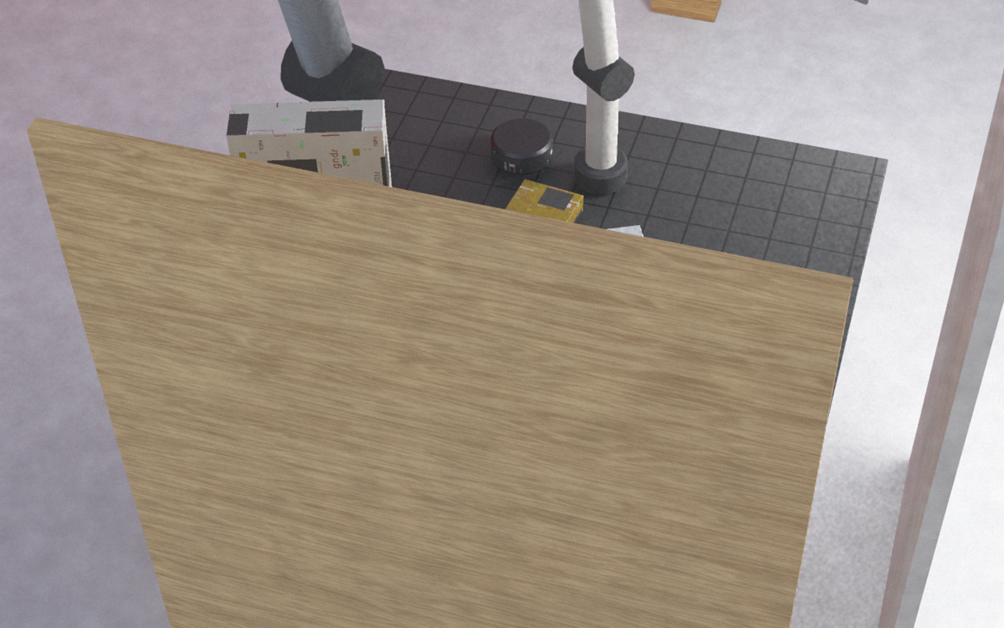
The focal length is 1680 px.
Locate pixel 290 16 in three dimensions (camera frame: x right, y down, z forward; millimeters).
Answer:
(-254, -358, 2022)

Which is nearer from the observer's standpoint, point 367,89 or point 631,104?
point 367,89

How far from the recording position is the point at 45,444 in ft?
9.133

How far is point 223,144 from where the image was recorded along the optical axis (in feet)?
10.857

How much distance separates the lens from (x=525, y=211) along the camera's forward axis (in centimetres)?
219.9

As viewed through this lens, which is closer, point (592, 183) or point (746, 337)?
point (746, 337)

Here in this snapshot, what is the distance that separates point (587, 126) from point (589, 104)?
41mm

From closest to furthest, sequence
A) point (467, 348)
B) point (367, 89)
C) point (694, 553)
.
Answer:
point (467, 348) < point (694, 553) < point (367, 89)

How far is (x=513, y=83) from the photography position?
3.422 metres

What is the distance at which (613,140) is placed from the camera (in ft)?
7.263

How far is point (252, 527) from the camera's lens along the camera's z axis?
201.0 cm

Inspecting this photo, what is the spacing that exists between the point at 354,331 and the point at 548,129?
0.704 m

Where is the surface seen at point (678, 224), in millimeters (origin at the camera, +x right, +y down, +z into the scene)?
(232, -117, 2216)

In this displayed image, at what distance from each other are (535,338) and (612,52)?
61.1cm

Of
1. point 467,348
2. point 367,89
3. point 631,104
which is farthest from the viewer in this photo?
point 631,104

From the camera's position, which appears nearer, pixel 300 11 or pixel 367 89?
pixel 300 11

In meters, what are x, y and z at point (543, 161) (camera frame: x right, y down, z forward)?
(0.056, -0.207, 2.285)

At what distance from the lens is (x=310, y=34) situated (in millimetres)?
2041

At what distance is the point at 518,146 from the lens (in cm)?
227.9

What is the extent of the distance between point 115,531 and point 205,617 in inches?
20.07

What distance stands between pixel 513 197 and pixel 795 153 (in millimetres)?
405

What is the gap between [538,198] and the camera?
7.272 ft

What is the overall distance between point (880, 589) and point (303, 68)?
118.1 cm
